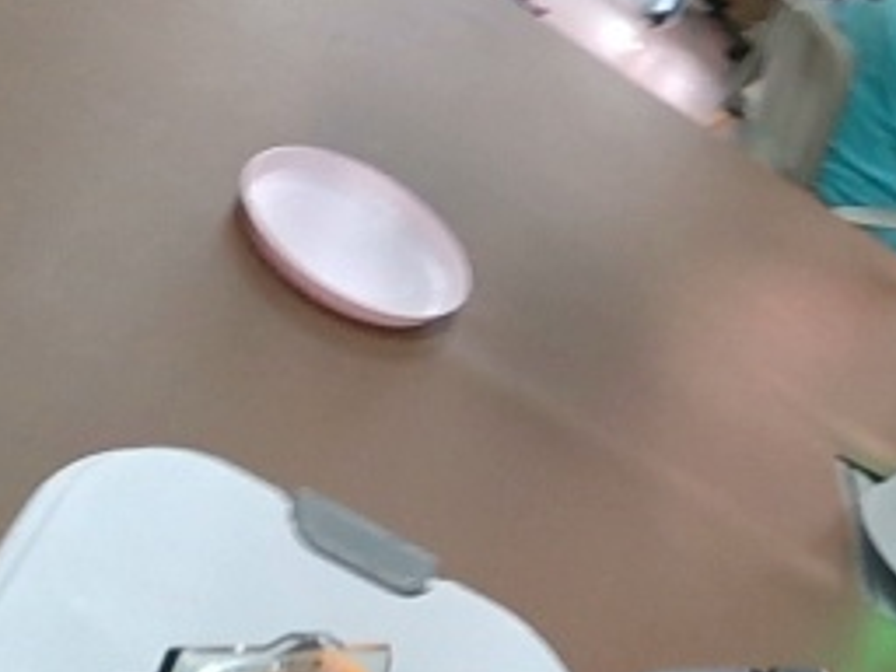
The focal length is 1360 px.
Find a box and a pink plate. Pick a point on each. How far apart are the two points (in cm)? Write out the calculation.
Box: at (92, 607), depth ≈ 45.4 cm
Pink plate: at (348, 232), depth ≈ 101.7 cm
Difference across the image ≈ 12.0 cm
Depth difference = 101.7 - 45.4 = 56.3 cm
Distance = √(difference across the image² + depth difference²) = √(12.0² + 56.3²) = 57.6 cm
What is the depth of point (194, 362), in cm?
82.1
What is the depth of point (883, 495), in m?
1.142
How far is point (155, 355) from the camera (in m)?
0.806
